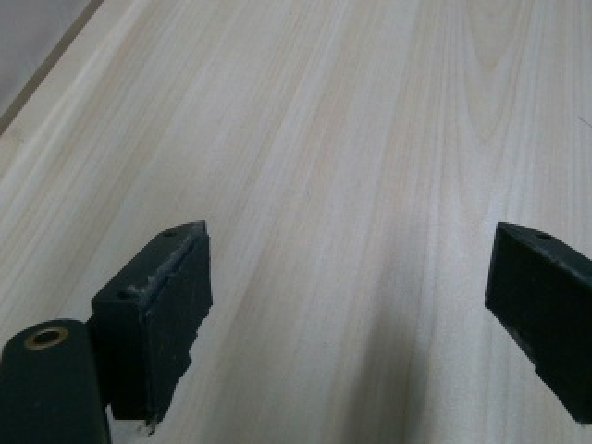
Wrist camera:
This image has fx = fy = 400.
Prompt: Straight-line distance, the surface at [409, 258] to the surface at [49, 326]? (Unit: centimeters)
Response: 10.5cm.

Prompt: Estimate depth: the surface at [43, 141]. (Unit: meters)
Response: 0.147m.

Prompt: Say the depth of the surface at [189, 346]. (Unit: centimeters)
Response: 8.2cm.

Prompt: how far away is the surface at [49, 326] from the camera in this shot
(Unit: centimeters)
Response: 6.5cm.

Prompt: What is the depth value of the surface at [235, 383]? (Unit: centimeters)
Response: 11.6cm.

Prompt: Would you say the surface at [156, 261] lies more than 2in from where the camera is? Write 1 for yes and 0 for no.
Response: 1

